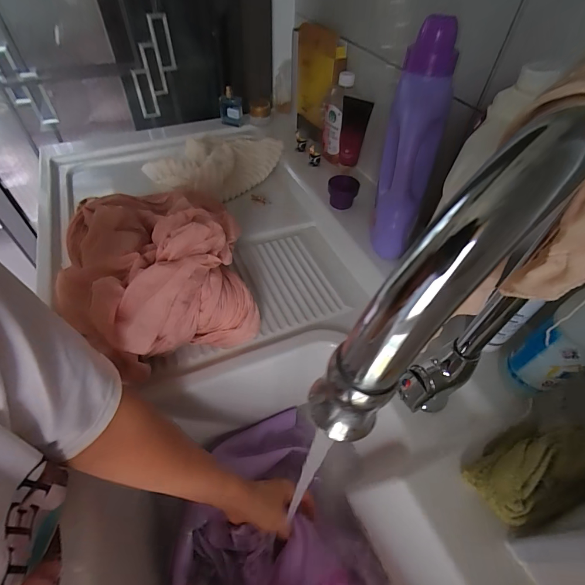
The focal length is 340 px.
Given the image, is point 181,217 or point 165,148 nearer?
point 181,217

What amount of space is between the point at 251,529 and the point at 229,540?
0.04 metres

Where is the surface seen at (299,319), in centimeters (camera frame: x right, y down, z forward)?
(1.2, 4.2, 52.7)

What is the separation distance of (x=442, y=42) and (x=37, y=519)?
0.58m

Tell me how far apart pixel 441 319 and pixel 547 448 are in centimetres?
33.0

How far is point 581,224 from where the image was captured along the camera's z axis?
107 mm

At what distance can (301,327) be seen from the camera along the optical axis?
1.685 feet

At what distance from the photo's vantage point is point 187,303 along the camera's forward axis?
1.309 feet

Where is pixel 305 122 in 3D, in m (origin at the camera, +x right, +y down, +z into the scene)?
(0.031, -0.402, 0.795)

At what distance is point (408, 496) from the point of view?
0.36 m

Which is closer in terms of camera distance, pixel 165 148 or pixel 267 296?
pixel 267 296

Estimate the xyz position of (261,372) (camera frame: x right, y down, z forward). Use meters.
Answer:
(-0.044, 0.114, 0.479)

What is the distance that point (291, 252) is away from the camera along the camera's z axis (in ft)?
2.04

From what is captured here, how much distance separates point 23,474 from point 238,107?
2.708 ft

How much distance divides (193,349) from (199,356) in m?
0.01

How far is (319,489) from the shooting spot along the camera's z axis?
53.3 cm

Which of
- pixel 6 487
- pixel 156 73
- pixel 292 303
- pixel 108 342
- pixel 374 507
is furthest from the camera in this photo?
pixel 156 73

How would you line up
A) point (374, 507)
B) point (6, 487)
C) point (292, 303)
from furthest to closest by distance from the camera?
point (292, 303) > point (374, 507) > point (6, 487)

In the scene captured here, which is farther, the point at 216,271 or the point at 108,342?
the point at 216,271

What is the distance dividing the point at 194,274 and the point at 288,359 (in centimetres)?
18.7

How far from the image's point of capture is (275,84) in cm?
87.7

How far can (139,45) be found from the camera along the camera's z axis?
29.26 inches

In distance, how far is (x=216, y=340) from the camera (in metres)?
0.47
